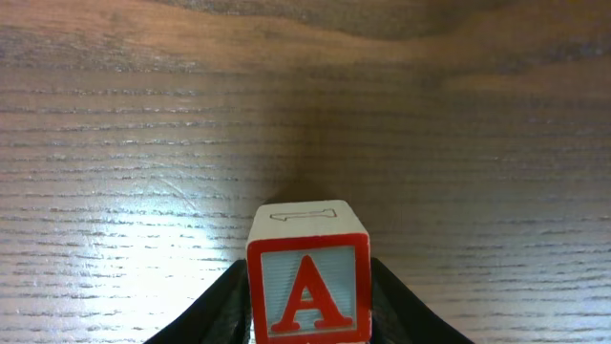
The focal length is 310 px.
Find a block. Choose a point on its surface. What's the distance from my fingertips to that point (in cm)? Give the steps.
Where the fingertips would meet: pixel (302, 284), depth ≈ 9.5 cm
Block: pixel (308, 237), depth ≈ 7.5 cm
Forward = object depth − fingertip depth = 7.5 − 9.5 = -2.0 cm
Right of the fingertips ≈ 0.2 cm
Down from the fingertips ≈ -1.9 cm
Distance = √(forward² + right² + down²) = √((-2.0)² + 0.2² + (-1.9)²) = 2.8 cm
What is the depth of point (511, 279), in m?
0.11
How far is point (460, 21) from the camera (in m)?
0.10
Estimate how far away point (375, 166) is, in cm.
10.2
